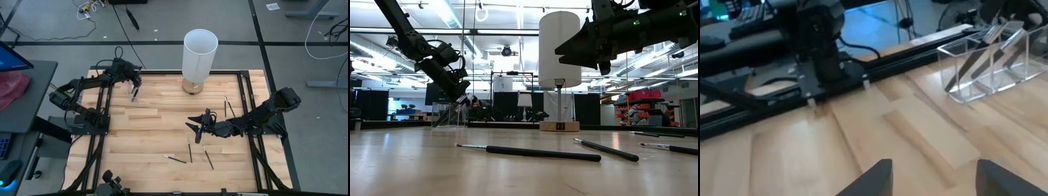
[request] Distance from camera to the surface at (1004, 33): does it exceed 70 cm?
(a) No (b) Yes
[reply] (a) No
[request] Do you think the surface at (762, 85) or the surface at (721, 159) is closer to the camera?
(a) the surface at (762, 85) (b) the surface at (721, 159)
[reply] (b) the surface at (721, 159)
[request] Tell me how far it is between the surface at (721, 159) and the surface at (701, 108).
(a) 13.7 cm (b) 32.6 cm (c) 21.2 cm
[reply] (c) 21.2 cm
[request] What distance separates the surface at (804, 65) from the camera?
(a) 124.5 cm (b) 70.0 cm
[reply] (b) 70.0 cm
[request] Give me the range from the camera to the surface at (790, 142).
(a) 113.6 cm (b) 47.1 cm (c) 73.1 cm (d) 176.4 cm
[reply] (b) 47.1 cm
